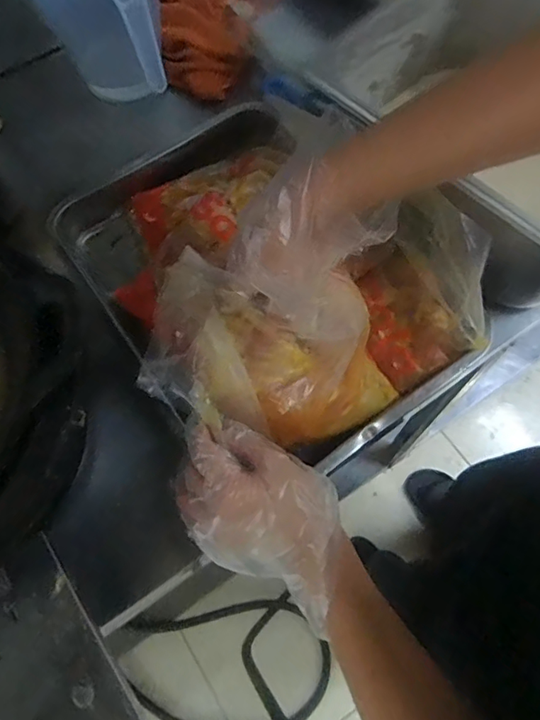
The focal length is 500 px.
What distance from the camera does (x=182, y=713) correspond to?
1077 mm

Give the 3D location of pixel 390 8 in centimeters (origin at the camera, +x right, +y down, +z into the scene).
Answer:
(11.9, -34.6, 49.0)

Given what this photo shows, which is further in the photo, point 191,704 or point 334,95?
point 191,704

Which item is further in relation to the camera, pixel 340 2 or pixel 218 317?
pixel 340 2

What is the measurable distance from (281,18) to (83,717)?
2.441 feet

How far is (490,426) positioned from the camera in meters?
1.26

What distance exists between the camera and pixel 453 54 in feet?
1.83

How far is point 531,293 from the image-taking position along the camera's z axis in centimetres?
48.5

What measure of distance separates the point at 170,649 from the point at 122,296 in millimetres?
935

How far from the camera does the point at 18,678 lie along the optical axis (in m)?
0.34

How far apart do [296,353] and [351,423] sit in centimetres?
7.6

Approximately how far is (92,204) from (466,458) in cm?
105.3

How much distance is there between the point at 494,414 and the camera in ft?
4.17

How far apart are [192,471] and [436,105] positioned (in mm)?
295

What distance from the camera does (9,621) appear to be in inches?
13.70

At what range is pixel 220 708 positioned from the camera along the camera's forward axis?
1083 mm

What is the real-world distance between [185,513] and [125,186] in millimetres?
366

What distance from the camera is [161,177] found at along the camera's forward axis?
560 mm

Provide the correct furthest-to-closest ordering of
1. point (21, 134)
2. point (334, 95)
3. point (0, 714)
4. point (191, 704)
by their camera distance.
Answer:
1. point (191, 704)
2. point (21, 134)
3. point (334, 95)
4. point (0, 714)

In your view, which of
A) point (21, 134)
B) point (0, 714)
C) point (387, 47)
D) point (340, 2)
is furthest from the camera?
point (340, 2)

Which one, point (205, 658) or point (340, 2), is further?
point (205, 658)

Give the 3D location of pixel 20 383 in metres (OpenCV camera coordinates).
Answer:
(-0.215, 0.020, 0.430)

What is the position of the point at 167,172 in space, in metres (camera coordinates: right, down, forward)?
(-0.115, -0.210, 0.558)
